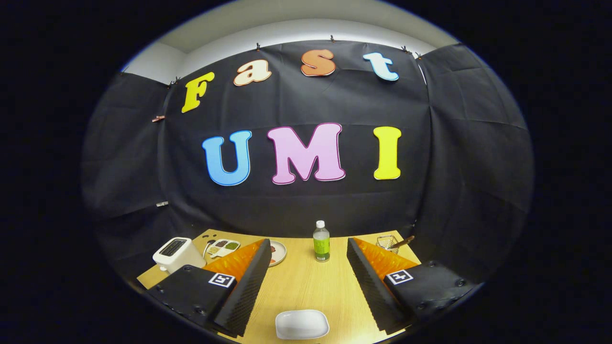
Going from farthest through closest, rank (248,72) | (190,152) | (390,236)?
(190,152)
(248,72)
(390,236)

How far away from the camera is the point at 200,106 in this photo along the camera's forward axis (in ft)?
2.379

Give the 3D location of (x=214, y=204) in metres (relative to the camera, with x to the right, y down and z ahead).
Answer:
(-0.596, 0.188, 0.832)

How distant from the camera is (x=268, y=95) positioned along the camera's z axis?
2.306ft

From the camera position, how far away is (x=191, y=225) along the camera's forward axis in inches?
35.69

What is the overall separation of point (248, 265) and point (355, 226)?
2.589 feet

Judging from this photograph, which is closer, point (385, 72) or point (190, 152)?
point (385, 72)

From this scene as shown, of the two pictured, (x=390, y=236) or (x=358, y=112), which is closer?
(x=390, y=236)

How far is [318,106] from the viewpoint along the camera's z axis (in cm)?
70.3

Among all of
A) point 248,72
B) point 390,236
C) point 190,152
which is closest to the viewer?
point 390,236

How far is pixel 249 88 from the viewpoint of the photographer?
698 mm

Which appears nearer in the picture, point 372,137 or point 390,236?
point 390,236

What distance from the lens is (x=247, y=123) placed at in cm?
73.0

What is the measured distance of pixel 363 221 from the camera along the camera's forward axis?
785 millimetres

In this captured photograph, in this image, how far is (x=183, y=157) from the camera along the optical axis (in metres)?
0.790

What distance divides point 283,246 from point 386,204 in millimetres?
581

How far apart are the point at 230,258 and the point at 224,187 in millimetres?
824

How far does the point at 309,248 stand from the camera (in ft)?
2.120

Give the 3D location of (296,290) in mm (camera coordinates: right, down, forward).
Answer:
(-45, 421, 383)

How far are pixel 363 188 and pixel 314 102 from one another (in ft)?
1.826

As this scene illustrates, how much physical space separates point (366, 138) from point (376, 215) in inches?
18.51

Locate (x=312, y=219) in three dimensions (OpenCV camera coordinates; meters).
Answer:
(0.013, 0.245, 0.788)

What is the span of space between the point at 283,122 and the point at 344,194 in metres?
0.511
